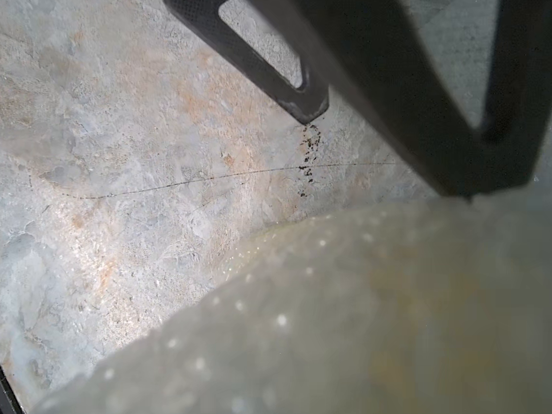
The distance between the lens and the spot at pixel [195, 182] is 0.25 m.
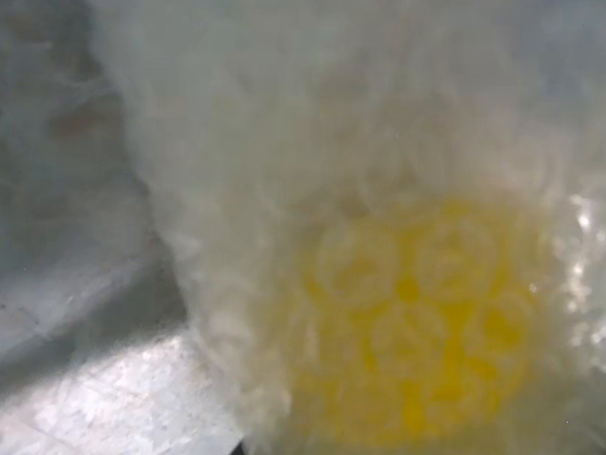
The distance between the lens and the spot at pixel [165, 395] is 0.12 m.
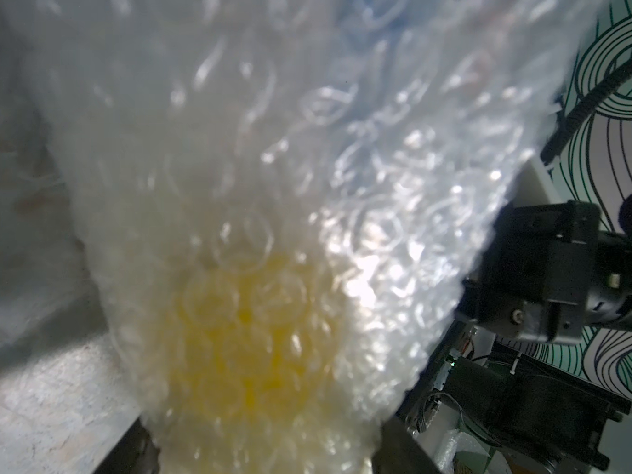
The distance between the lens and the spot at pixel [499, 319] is 0.18 m.
